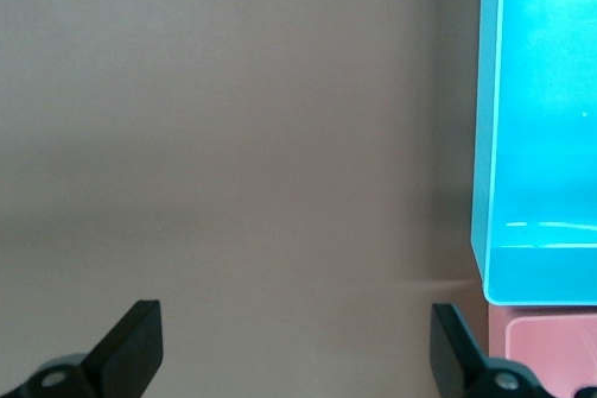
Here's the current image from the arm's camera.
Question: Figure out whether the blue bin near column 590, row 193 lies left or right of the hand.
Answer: right

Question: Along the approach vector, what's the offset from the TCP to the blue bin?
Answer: 32.6 cm

